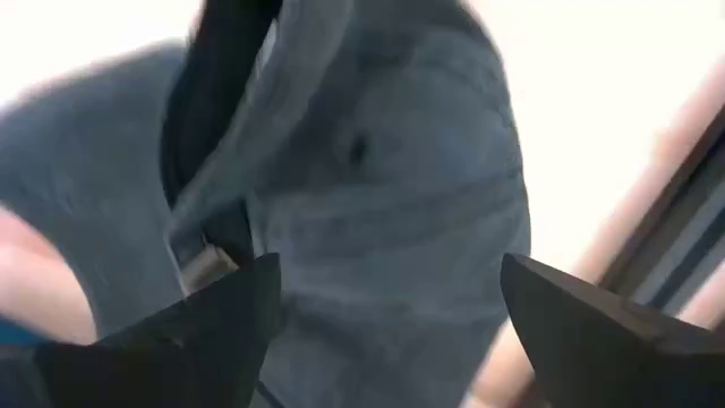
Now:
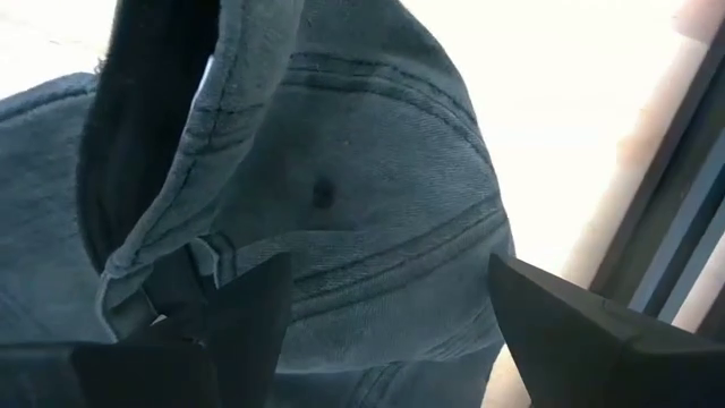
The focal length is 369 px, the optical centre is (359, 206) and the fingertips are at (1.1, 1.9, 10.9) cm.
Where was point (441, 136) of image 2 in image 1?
[473, 106]
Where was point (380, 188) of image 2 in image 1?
[409, 151]
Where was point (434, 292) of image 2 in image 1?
[444, 252]
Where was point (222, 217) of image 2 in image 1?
[274, 172]
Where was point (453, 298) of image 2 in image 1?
[464, 259]
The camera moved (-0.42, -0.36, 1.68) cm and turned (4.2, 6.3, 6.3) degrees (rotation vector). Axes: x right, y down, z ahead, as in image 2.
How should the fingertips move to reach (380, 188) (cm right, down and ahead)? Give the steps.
In image 1: (409, 151)
Lens distortion: small
With the camera's turn undone = (409, 151) rotated by (-4.2, -6.3, -6.3) degrees = (363, 176)
Disparity in x = 363 - 380 = -17 px
Pixels from centre = 363 - 359 = 4 px
Depth = (focal length × move right - pixels from centre × move ahead) / disparity = (369 × (-0.42) - 4 × 1.68) / (-17) = (-154.98 - 6.72) / (-17) = -161.7 / (-17) = 9.5 cm
Right of the camera = (x - centre x) × depth / focal length = (380 - 359) × 9.5 / 369 = 0.5 cm
Down from the camera = (y - centre y) × depth / focal length = (188 - 206) × 9.5 / 369 = -0.5 cm
Offset = (right, down, depth) - fingertips = (0.5, -0.5, 9.5) - (1.1, 1.9, 10.9) = (-0.6, -2.4, -1.4) cm
Between the fingers? no
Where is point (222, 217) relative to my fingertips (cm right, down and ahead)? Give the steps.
In image 1: (274, 172)
Lens distortion: small, but there's too little parallax to triangulate reliably
Estimated depth ≈ 10.1 cm
Right of the camera = (x - centre x) × depth / focal length = (222 - 359) × 10.1 / 369 = -3.7 cm
Down from the camera = (y - centre y) × depth / focal length = (217 - 206) × 10.1 / 369 = 0.3 cm
Offset = (right, down, depth) - fingertips = (-3.7, 0.3, 10.1) - (1.1, 1.9, 10.9) = (-4.8, -1.6, -0.8) cm
Between the fingers? maybe
